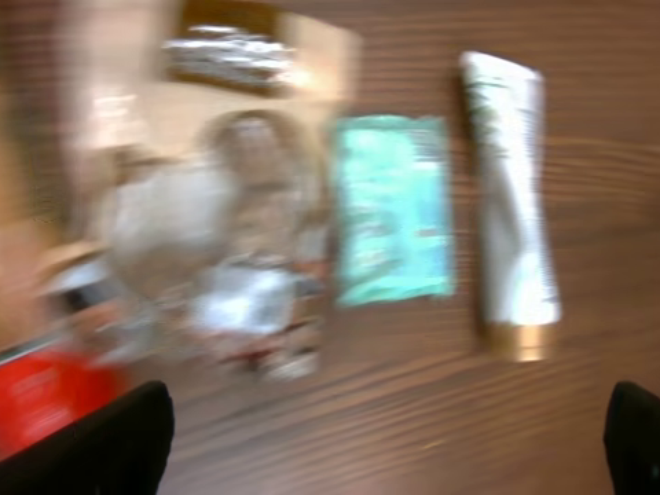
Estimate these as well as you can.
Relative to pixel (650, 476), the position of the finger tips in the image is higher.
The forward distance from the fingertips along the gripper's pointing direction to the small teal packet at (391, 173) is 20.8 centimetres.
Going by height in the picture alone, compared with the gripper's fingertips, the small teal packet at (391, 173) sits higher.
